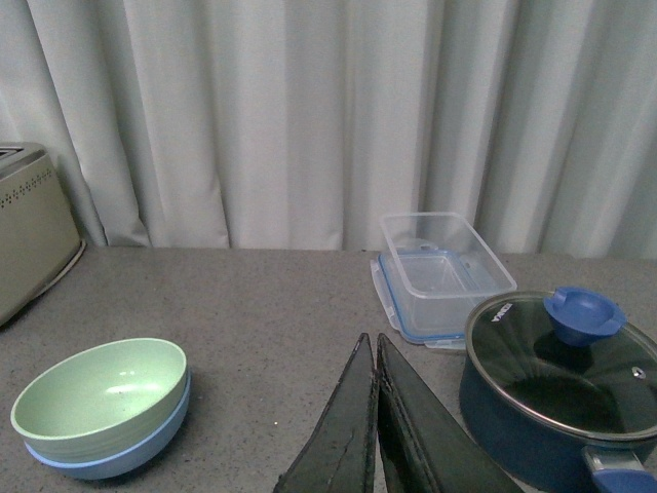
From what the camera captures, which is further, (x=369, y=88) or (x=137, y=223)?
(x=137, y=223)

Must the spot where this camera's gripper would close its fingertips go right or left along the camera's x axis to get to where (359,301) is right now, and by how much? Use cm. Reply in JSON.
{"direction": "right", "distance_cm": 3.5}

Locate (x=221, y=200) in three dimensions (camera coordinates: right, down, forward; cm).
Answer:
(-17.3, -8.2, 65.4)

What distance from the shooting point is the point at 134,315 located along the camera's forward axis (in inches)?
21.58

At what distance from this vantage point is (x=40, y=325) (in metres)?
0.536

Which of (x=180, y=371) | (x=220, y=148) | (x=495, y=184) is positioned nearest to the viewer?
(x=180, y=371)

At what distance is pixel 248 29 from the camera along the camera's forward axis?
0.519m

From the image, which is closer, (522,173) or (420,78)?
(420,78)

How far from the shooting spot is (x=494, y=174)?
0.661 m

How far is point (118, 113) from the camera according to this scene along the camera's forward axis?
59.7 cm

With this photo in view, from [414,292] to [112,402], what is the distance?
33.0cm

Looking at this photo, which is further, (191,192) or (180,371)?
(191,192)

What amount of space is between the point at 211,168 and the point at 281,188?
0.356 ft

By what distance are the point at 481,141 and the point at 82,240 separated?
669 mm

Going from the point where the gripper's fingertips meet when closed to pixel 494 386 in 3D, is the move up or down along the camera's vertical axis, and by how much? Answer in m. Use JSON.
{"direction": "down", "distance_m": 0.085}

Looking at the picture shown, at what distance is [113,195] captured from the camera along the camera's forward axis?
2.054ft

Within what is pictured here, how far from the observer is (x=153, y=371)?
41.1 cm

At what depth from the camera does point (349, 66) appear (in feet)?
1.862

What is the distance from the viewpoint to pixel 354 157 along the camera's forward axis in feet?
2.074

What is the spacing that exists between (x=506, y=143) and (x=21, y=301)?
0.731 metres

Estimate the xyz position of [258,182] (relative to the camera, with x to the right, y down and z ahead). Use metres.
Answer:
(-0.109, -0.107, 0.631)

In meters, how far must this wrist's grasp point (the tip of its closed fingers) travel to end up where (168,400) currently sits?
0.291

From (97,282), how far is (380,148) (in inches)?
18.73

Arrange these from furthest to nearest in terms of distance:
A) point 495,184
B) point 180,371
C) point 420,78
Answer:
point 495,184
point 420,78
point 180,371

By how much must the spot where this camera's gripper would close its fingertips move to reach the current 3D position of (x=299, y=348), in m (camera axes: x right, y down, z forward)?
(-0.044, 0.093, 0.387)

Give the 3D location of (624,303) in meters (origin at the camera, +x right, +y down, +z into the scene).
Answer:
(0.416, 0.073, 0.570)

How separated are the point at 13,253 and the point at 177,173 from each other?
0.764ft
